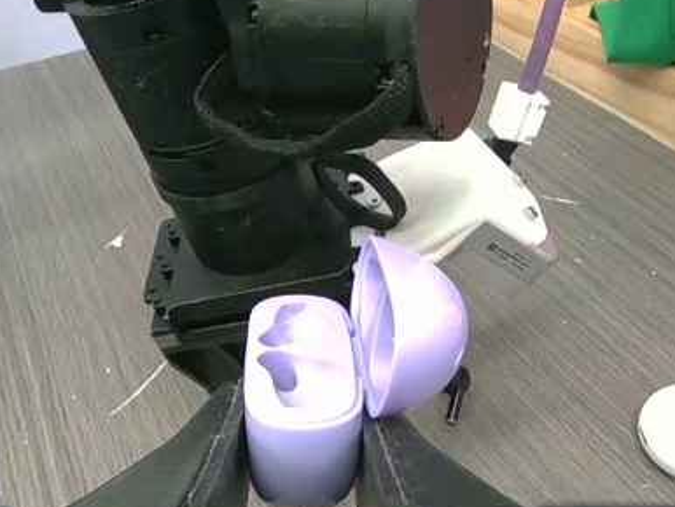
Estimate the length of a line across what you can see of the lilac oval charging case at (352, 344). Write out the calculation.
Physical size ~ 4.5 cm
Edge pixels: (250, 456), (427, 263)
Size in the image = sqrt((427 - 250)**2 + (456 - 263)**2) = 262 px
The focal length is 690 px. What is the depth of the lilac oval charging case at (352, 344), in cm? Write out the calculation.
Depth = focal length * physical size / size in the image = 690 * 4.5 / 262 = 11.9 cm
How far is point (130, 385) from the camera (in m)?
0.363
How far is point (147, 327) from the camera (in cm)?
39.3
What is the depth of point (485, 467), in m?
0.315
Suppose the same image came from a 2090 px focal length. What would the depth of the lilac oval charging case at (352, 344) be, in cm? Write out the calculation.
Depth = focal length * physical size / size in the image = 2090 * 4.5 / 262 = 35.9 cm
